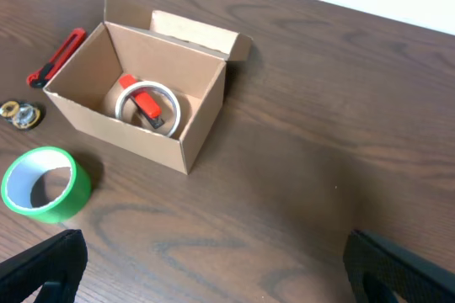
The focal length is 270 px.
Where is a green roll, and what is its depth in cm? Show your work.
Location: (48, 158)
Endpoints: (17, 159), (73, 215)
Apparent size = sqrt((73 - 17)**2 + (215 - 159)**2) = 79 px
Real size ~ 10.0 cm
Distance from the camera = focal length * real size / apparent size = 270 * 10.0 / 79 = 34.2 cm
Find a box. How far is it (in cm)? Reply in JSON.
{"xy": [147, 43], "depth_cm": 39.3}
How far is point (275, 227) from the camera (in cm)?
36.0
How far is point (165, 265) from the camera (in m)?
0.34
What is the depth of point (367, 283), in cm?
8.0
